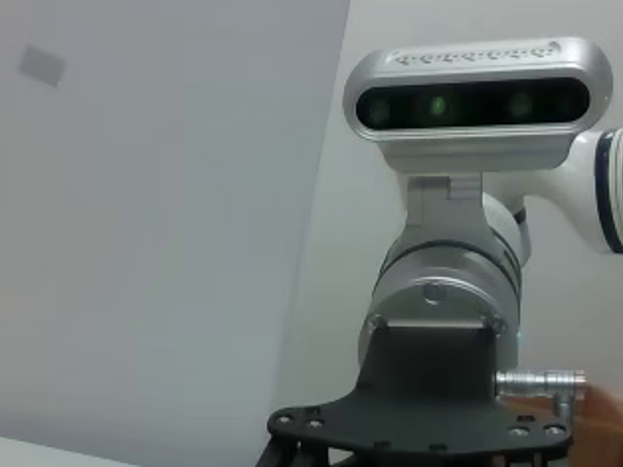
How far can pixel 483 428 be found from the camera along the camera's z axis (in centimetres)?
41.6

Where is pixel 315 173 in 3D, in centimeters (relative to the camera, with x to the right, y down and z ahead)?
(0.3, -4.2, 84.6)

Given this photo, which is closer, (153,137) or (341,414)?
(341,414)

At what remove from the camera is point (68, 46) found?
2.720 ft

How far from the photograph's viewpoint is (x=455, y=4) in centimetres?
265.7

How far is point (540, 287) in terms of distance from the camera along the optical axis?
2.872 metres

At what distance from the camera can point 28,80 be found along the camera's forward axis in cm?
83.1

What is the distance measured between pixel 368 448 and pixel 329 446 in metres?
0.015

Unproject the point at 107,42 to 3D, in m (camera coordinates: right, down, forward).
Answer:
(-0.140, -0.132, 0.830)

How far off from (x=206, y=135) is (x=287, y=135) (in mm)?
56

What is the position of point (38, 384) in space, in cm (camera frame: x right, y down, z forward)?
(-19.8, 11.0, 85.7)

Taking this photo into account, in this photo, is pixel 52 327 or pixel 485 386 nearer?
pixel 485 386

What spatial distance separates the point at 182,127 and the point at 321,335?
6.563 ft

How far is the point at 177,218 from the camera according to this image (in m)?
0.847

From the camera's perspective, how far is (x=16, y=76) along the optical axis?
830mm

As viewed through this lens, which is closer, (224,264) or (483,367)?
(483,367)

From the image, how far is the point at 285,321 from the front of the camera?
857 millimetres

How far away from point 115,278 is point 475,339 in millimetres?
451

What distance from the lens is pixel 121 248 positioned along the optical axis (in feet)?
2.782

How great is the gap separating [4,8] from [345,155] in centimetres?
194.3

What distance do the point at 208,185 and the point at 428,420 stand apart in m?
0.448
